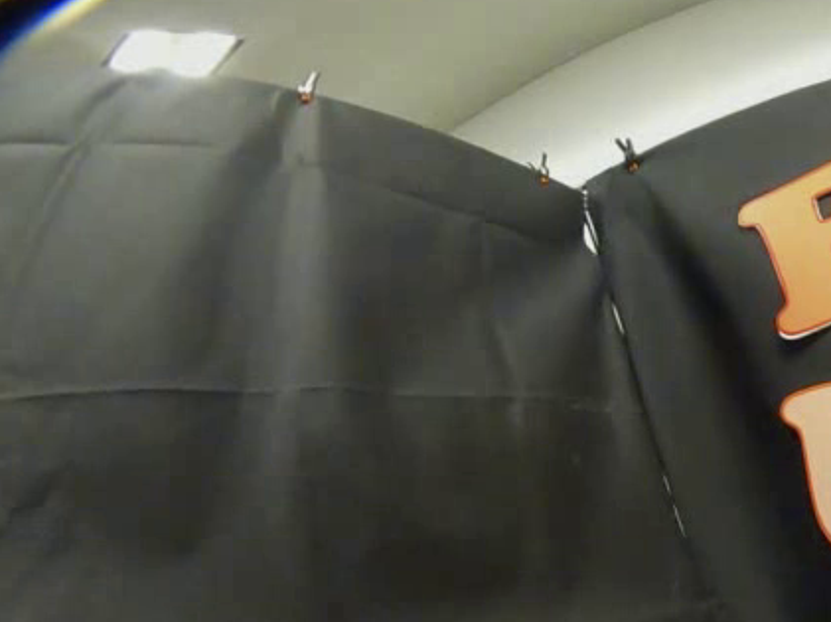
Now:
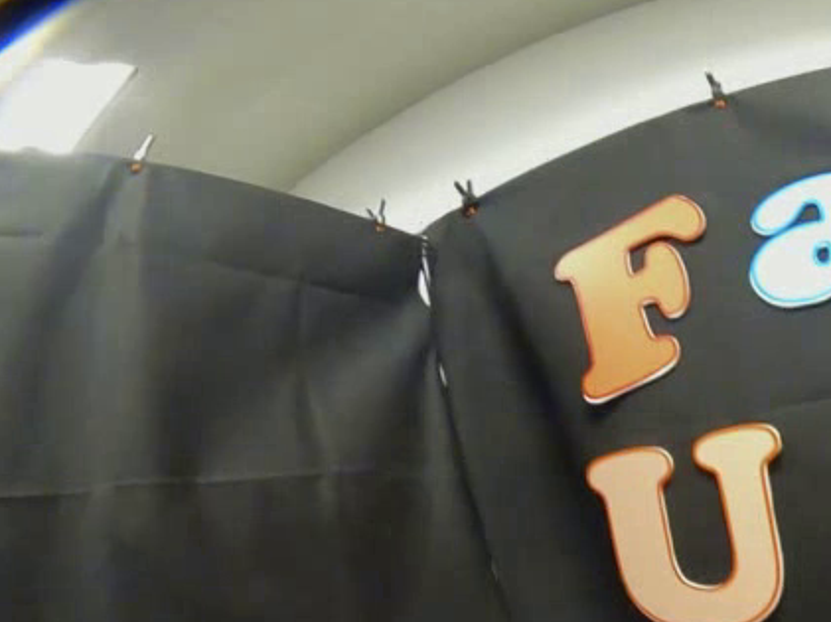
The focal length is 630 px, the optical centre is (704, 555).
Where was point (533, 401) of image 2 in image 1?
[712, 345]
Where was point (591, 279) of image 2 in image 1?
[778, 224]
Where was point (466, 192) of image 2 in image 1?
[627, 149]
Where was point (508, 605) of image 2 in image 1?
[686, 548]
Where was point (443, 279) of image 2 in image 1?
[609, 229]
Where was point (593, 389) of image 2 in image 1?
[788, 326]
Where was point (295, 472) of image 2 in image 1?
[487, 393]
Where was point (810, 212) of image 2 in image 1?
out of view
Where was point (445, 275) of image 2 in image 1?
[611, 226]
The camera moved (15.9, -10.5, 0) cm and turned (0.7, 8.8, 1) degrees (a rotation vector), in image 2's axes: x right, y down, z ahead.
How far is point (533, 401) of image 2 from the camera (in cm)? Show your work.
Match in image 1: (712, 345)
Lens distortion: too large to triangulate
Depth: about 109.6 cm
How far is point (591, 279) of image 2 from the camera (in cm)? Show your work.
Match in image 1: (778, 224)
Lens distortion: too large to triangulate
Depth: about 95.9 cm
